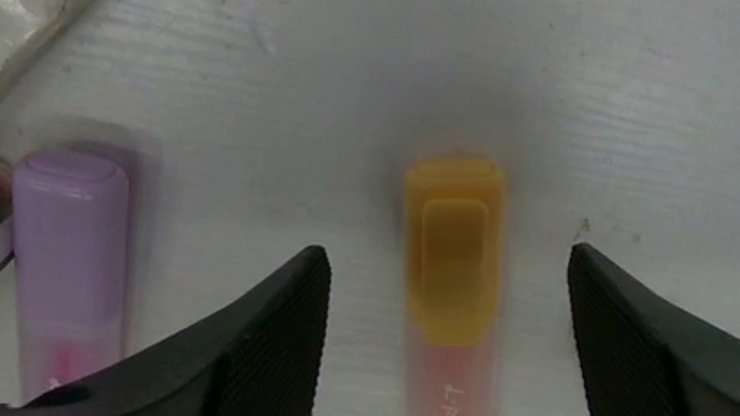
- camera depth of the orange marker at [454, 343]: 0.173 meters
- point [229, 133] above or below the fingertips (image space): above
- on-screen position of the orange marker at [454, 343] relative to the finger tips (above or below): below
